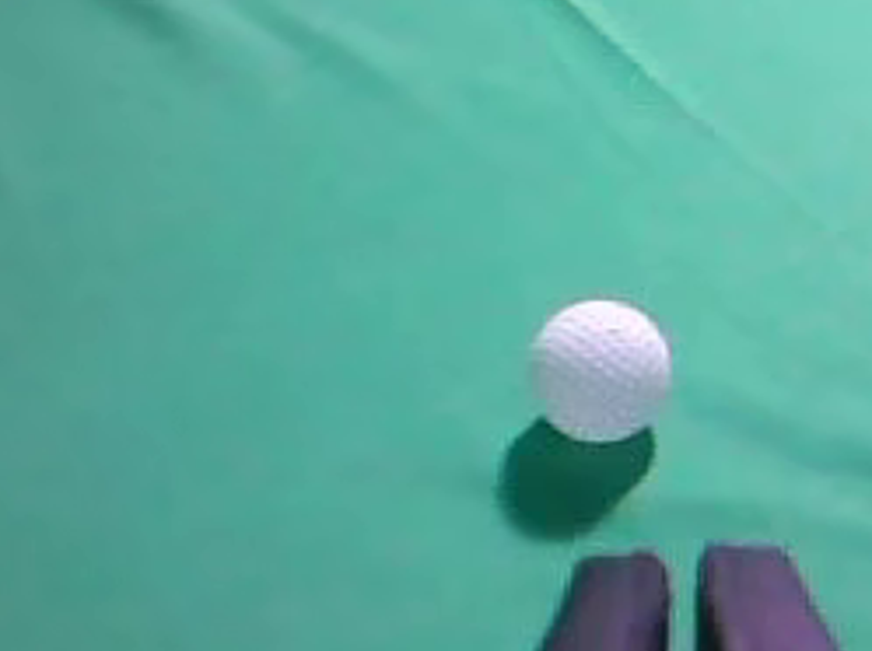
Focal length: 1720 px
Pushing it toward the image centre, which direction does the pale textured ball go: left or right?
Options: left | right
left
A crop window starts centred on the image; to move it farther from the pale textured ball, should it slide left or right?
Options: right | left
left
